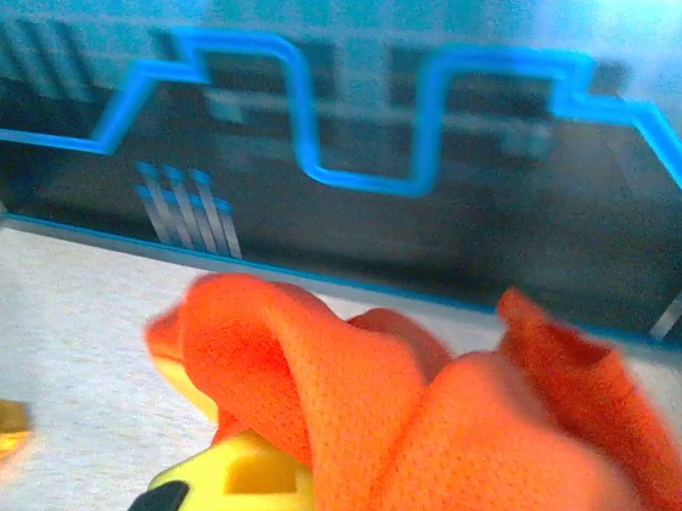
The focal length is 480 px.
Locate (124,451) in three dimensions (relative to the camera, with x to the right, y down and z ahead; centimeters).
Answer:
(-21.4, 19.4, 46.2)

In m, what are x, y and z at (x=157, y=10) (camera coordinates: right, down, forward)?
(-0.159, -0.212, 0.403)

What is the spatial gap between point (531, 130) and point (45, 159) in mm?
579

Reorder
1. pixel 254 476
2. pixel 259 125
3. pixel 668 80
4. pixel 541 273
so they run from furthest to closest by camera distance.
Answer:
1. pixel 541 273
2. pixel 259 125
3. pixel 668 80
4. pixel 254 476

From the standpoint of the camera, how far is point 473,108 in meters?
0.391

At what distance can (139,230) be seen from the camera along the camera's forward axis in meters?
0.654

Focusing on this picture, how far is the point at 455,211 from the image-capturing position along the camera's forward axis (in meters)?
0.475

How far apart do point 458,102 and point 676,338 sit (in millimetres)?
359

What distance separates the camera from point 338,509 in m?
0.061

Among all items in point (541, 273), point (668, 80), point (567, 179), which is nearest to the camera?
point (668, 80)

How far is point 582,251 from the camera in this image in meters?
0.466

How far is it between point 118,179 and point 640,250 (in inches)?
22.90

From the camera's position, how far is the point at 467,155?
1.392ft

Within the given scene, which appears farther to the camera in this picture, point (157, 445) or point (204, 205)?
point (204, 205)

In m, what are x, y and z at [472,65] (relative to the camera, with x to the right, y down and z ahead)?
(0.100, -0.146, 0.364)

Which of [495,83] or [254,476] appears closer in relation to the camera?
[254,476]

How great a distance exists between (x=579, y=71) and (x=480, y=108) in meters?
0.074

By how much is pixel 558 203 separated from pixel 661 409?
0.747 feet

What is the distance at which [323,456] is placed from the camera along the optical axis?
0.067 meters

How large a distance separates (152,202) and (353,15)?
1.197ft

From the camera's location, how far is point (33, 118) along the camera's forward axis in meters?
0.549

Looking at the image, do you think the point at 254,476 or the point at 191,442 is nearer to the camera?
the point at 254,476

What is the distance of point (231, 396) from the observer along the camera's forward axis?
8.1 cm
